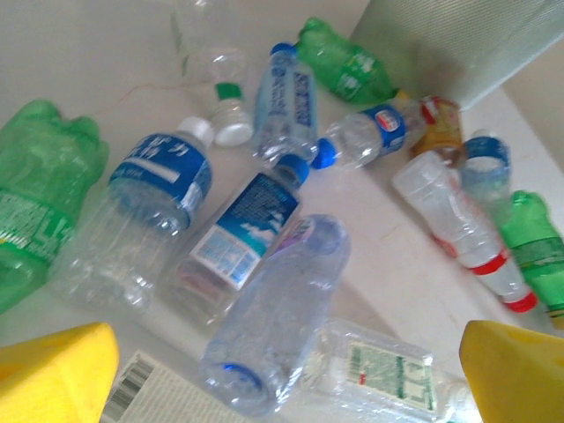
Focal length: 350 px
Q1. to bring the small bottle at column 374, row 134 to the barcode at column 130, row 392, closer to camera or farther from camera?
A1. closer

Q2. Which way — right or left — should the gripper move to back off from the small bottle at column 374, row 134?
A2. left

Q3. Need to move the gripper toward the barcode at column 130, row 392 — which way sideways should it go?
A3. left

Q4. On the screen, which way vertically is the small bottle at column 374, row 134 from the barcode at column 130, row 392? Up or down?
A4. up

